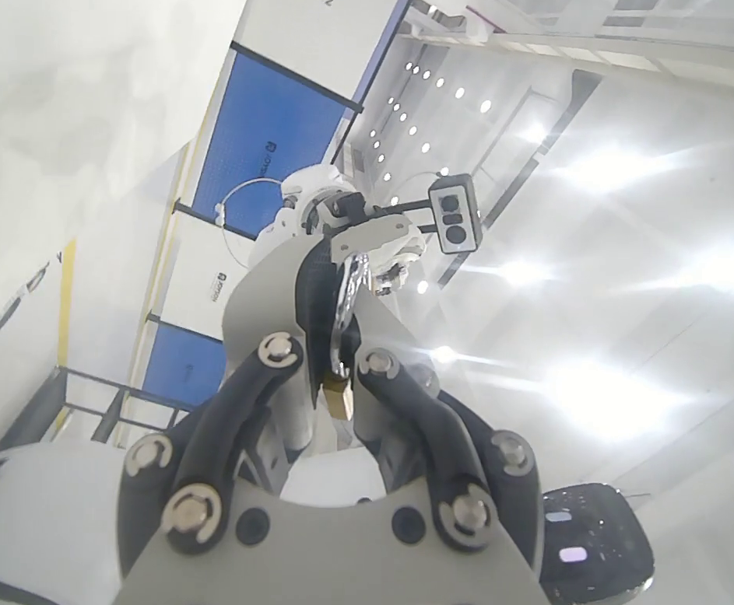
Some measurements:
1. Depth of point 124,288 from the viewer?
About 292 centimetres
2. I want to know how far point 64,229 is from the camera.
About 31 centimetres
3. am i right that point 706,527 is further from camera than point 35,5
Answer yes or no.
Yes
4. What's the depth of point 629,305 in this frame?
About 340 centimetres
